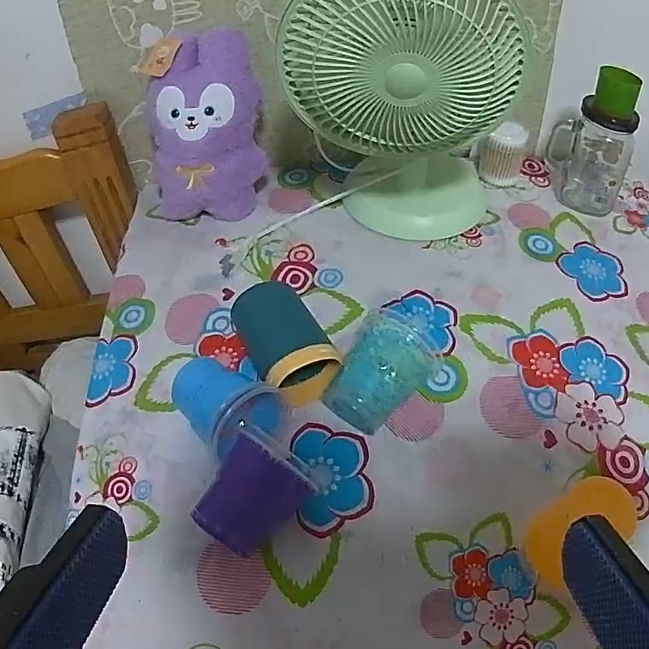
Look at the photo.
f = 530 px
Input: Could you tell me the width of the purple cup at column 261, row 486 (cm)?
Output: Side to side, the width of the purple cup at column 261, row 486 is about 6.0 centimeters.
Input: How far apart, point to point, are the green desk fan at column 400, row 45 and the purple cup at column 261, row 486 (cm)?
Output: The estimated distance from the purple cup at column 261, row 486 to the green desk fan at column 400, row 45 is 34.5 centimeters.
